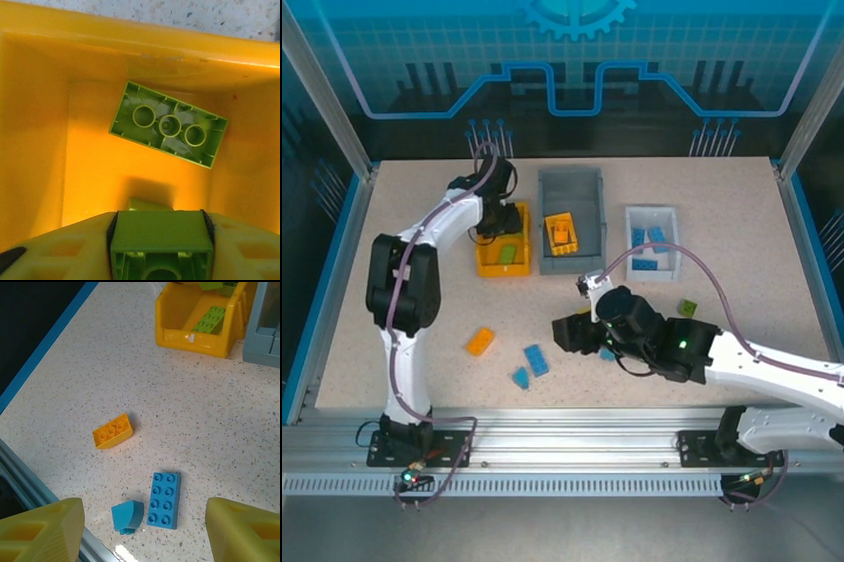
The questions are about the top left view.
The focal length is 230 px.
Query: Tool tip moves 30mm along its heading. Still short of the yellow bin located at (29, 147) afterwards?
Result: Nope.
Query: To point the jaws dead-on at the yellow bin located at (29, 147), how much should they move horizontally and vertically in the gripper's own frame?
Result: That's 54mm left and 29mm up.
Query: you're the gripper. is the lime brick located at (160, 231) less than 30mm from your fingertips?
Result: Yep.
